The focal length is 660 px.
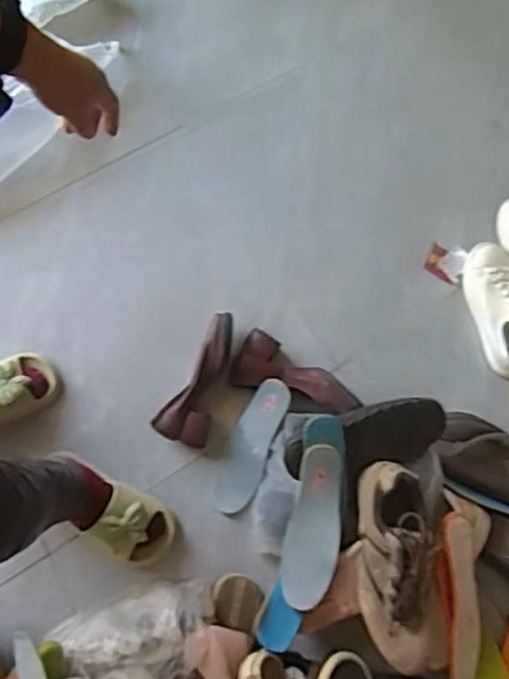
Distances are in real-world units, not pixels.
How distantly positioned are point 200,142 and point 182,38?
0.813ft

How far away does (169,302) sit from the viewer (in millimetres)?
1284

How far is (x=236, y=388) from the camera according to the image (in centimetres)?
119.9

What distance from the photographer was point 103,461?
1188 mm

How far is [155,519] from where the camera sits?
1151 mm

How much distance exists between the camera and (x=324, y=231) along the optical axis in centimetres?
131.6

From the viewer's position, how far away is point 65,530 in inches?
45.60

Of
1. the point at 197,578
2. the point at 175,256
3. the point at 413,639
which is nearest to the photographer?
the point at 413,639

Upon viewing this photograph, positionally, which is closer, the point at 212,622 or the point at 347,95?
the point at 212,622

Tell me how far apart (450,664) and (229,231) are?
78.5 centimetres

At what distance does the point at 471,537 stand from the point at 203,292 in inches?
23.89

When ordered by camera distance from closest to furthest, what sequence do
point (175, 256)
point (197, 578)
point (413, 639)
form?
point (413, 639) → point (197, 578) → point (175, 256)

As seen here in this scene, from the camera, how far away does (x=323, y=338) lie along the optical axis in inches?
50.15

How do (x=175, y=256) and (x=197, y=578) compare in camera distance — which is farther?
(x=175, y=256)

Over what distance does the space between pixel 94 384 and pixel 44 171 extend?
1.399 ft

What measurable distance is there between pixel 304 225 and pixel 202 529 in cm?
58.4

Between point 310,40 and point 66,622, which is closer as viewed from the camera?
point 66,622

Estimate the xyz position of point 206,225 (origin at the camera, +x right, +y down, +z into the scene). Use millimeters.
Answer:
(-98, -237, 1307)

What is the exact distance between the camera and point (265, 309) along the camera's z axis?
1289mm

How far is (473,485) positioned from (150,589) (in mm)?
552

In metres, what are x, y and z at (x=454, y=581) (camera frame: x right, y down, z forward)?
(0.292, 0.337, 1.086)

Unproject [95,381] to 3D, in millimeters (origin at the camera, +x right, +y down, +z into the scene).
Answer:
(-288, 62, 1217)

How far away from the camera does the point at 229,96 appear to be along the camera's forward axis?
4.380 ft
